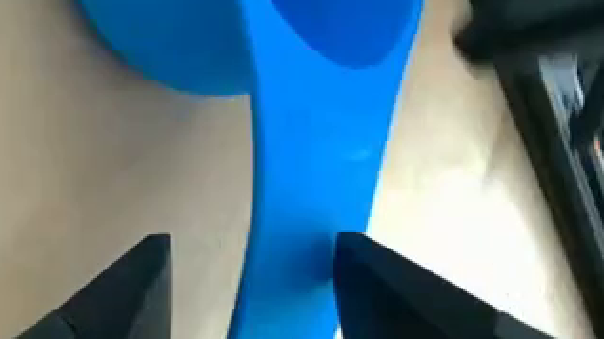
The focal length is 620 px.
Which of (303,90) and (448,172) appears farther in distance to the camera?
(448,172)

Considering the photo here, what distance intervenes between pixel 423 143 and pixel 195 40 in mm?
159

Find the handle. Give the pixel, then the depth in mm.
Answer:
(300,235), 102 mm

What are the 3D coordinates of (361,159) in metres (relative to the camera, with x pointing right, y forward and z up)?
(0.010, 0.116, 0.002)

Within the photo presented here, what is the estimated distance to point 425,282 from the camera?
88mm

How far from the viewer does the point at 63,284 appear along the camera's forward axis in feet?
0.35

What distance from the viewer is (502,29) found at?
5.28 inches

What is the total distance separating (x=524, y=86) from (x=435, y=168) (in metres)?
0.12

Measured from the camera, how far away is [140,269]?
0.09 metres

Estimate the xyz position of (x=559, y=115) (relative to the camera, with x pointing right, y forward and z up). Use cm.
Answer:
(13.4, 35.6, 2.9)

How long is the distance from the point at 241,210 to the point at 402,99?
0.367 feet

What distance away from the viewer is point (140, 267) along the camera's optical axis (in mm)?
87

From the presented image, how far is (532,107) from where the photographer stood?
0.35 meters

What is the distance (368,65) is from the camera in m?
0.12

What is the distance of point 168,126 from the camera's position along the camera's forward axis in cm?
13.5

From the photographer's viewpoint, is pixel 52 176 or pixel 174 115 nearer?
pixel 52 176

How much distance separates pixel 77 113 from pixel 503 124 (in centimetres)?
27.2

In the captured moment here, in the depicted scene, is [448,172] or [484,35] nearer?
[484,35]
